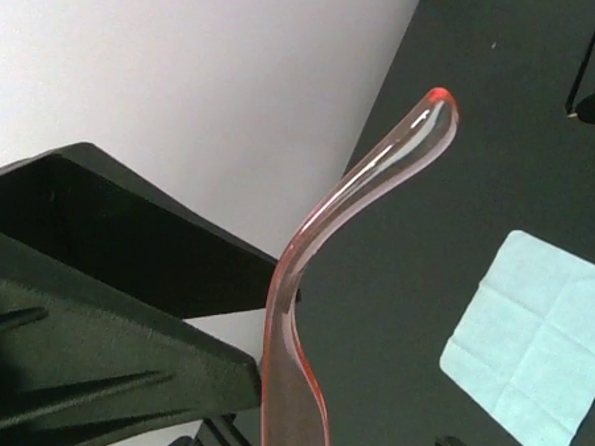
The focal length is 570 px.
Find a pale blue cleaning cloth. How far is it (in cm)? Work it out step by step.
Location: (554, 311)
Endpoints: (495, 418), (583, 260)
Apparent size = √((583 − 495)² + (418 − 260)²) = 181 px
Actual size ≈ 13.8 cm
Depth = focal length × actual size / apparent size = 570 × 13.8 / 181 = 43.5 cm
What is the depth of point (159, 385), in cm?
13.5
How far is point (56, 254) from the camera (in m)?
0.186
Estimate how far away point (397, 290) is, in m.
0.588
